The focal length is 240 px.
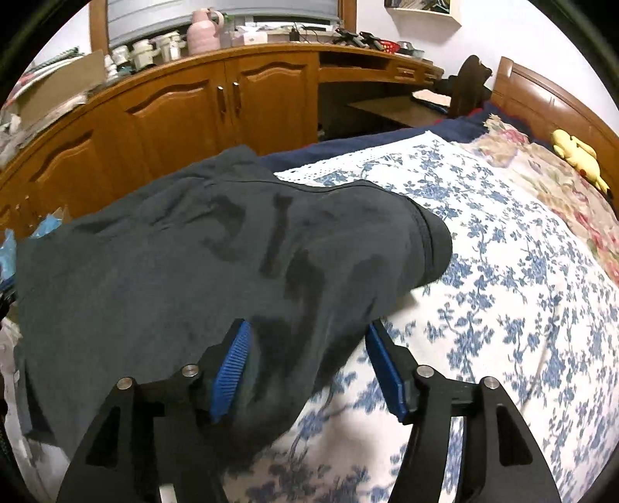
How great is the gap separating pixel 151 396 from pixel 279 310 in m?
0.088

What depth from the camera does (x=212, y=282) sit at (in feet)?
0.518

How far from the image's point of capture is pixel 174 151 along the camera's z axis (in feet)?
1.936

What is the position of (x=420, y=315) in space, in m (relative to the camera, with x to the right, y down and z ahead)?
(0.077, 0.035, 0.151)

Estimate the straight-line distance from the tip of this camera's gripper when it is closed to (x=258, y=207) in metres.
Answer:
0.110

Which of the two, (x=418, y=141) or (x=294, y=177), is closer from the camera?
(x=294, y=177)

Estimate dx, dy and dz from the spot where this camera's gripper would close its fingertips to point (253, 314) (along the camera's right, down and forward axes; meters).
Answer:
(-0.034, -0.007, 0.008)

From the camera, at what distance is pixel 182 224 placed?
19.6 centimetres

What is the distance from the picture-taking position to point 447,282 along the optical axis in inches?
6.69

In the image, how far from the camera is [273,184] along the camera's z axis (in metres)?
0.206

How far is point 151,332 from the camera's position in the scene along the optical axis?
0.428 ft

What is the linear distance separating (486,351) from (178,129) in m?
0.819

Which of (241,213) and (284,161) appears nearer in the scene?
(241,213)

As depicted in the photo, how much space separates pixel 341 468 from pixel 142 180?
2.673 feet

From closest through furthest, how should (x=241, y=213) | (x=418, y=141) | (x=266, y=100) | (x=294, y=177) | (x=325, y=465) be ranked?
(x=325, y=465), (x=241, y=213), (x=294, y=177), (x=418, y=141), (x=266, y=100)

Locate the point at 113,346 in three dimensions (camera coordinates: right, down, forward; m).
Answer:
(-0.140, 0.058, 0.119)

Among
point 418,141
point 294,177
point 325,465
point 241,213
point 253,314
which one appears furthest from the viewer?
point 418,141

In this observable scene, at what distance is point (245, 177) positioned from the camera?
232mm

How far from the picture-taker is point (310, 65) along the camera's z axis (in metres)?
0.648

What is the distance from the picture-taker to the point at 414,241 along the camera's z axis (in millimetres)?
125

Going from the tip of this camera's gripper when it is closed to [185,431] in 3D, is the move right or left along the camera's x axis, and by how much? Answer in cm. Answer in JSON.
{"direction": "left", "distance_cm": 3.3}

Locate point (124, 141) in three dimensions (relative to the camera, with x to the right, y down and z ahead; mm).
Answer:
(-529, -353, 457)

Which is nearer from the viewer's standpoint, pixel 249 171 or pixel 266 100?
pixel 249 171

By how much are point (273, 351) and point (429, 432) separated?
90 millimetres

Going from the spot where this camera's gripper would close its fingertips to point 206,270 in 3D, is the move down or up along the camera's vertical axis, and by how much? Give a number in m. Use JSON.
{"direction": "up", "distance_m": 0.033}

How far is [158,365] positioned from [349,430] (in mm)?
118

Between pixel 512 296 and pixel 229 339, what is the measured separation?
22.7cm
